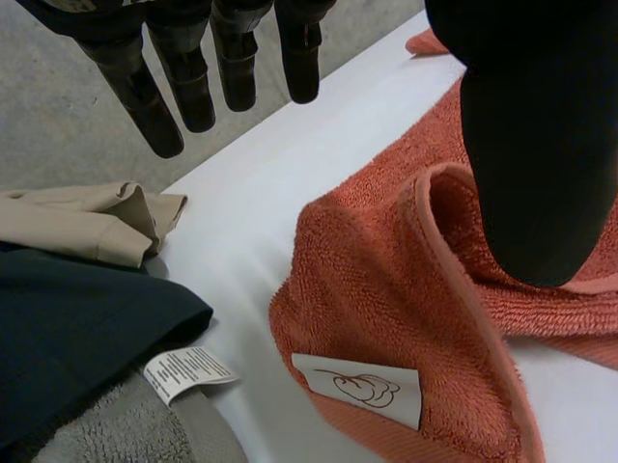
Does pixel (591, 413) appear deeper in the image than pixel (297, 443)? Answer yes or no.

No

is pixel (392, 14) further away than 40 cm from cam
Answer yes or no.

Yes

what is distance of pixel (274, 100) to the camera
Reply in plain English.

It's roughly 61.8 cm from the lens.

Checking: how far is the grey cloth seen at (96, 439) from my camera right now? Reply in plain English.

The camera is 17.9 cm from the grey cloth seen at (96, 439).

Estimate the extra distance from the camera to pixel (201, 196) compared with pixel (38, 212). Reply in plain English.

Around 20.2 cm, I think.

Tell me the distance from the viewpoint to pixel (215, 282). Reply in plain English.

Approximately 31.0 cm.

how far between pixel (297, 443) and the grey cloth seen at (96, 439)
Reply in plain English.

That's roughly 9.7 cm.

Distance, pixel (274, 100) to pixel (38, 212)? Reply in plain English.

About 41.8 cm apart.

